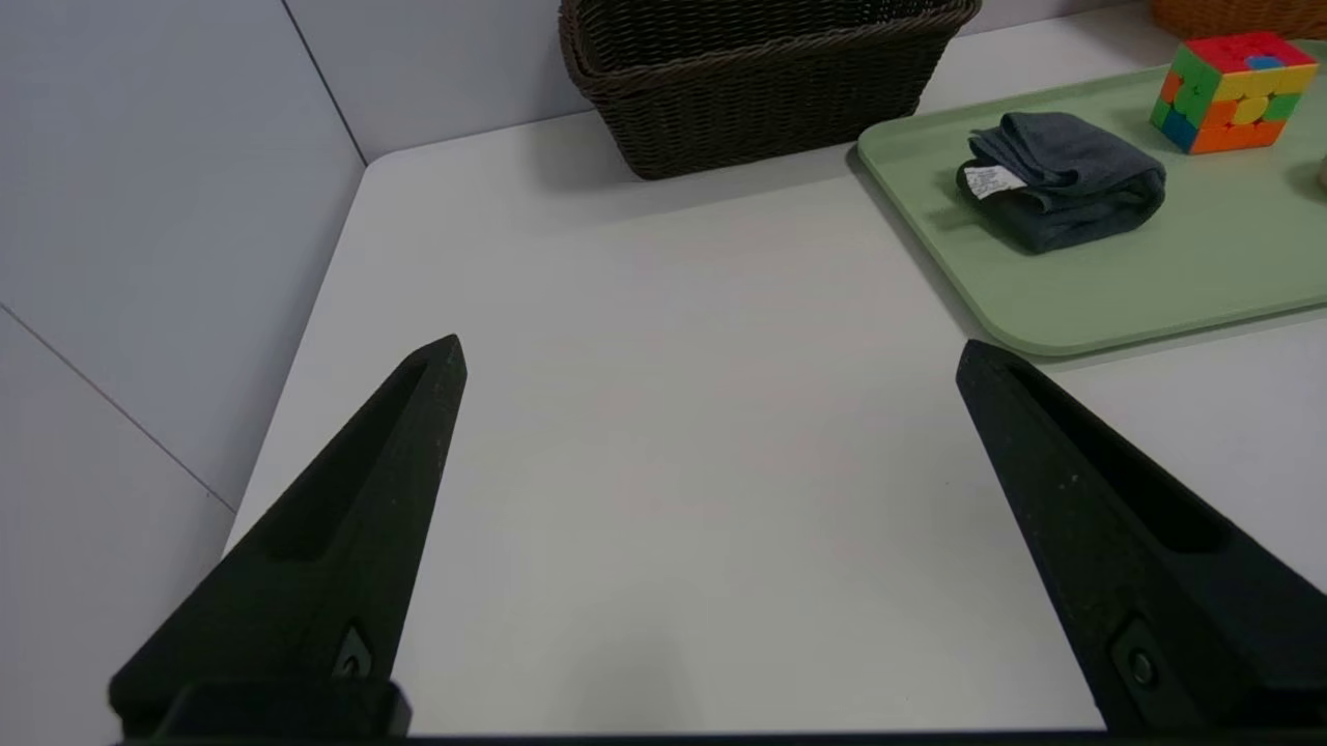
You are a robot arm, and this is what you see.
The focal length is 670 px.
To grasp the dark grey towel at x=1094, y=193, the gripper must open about 11.2 cm.
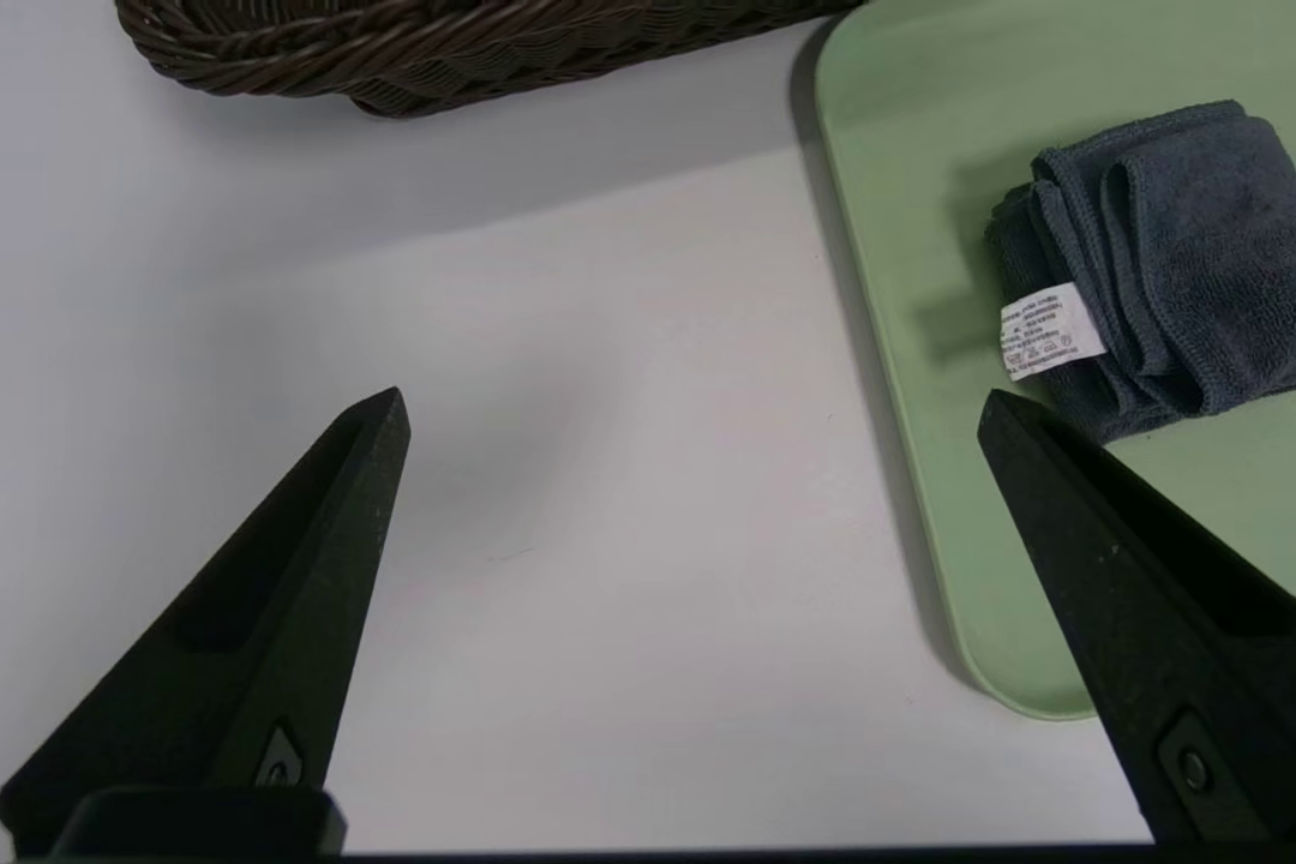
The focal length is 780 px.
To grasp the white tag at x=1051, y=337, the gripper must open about 3.0 cm.
